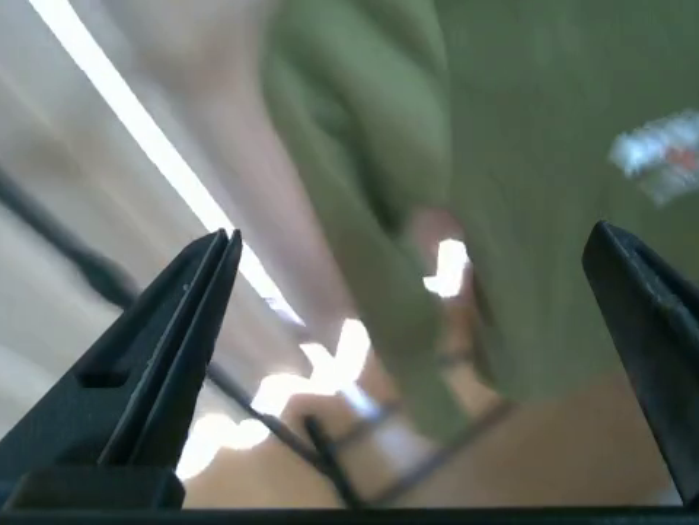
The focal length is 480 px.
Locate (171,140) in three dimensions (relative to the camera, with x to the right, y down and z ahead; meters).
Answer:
(-0.238, -0.163, 0.642)

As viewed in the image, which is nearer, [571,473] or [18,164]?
[18,164]

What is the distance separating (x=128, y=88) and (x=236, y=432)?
0.862m

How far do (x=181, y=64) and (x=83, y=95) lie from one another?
4.67 inches

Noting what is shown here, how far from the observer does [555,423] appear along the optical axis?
38.77 inches

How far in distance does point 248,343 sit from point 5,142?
55.9 centimetres

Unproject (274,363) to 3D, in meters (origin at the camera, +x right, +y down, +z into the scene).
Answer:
(-0.168, 0.228, 1.075)

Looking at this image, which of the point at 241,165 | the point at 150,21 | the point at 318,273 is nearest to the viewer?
the point at 150,21

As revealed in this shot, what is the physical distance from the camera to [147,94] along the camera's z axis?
0.592m

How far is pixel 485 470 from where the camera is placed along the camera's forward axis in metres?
0.967

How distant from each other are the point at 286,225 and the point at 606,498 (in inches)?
31.66

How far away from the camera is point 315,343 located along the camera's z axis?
1.084m

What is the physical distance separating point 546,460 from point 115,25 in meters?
1.032

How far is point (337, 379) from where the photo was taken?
1.186m

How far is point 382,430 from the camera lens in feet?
3.546

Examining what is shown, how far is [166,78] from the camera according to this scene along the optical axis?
1.961 feet

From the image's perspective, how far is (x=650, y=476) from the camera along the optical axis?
0.893 m

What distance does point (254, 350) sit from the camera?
1020mm

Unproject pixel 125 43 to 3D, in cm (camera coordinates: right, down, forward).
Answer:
(-25.6, -25.1, 55.0)

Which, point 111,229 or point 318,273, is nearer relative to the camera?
point 111,229

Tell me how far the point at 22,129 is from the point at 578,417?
3.560ft

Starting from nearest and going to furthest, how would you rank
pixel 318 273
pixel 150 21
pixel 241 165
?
1. pixel 150 21
2. pixel 241 165
3. pixel 318 273

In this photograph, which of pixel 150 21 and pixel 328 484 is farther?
pixel 328 484
